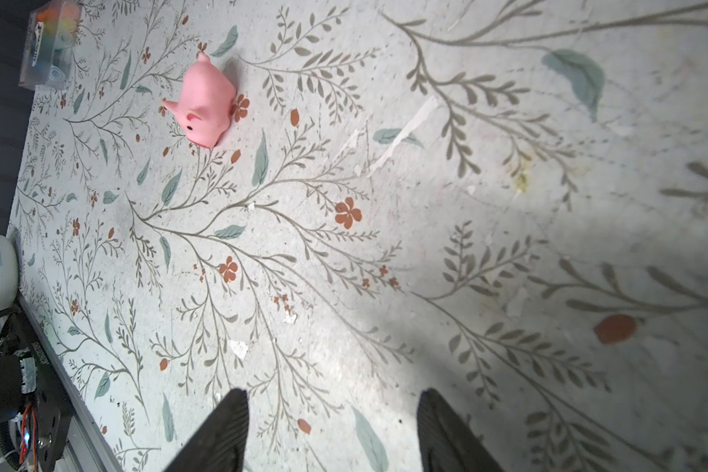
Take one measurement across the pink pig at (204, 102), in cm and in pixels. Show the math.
Physical size ≈ 3.9 cm
Edges: (184, 129), (225, 76)
Size in pixels = √((225 - 184)² + (129 - 76)²) = 67 px
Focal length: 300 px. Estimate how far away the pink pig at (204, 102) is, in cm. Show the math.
Distance = focal length × physical size / size in pixels = 300 × 3.9 / 67 = 17.5 cm
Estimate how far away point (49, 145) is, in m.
0.38
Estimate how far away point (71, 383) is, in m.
0.30
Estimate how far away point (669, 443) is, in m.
0.08
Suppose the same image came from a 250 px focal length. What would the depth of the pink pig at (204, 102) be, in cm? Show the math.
Distance = focal length × physical size / size in pixels = 250 × 3.9 / 67 = 14.6 cm
